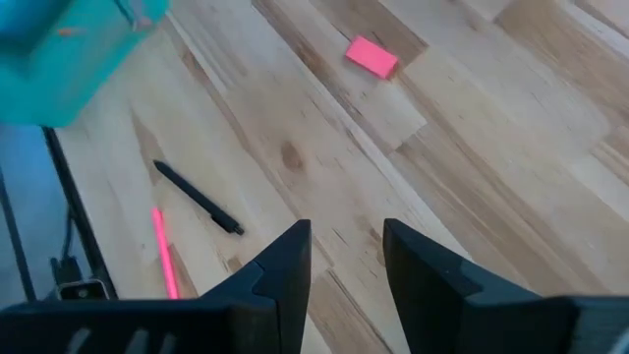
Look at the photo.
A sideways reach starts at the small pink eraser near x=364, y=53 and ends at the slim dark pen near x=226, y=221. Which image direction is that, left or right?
left
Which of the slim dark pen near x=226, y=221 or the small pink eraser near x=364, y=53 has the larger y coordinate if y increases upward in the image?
the small pink eraser
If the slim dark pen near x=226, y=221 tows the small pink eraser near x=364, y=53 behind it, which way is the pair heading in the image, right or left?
left
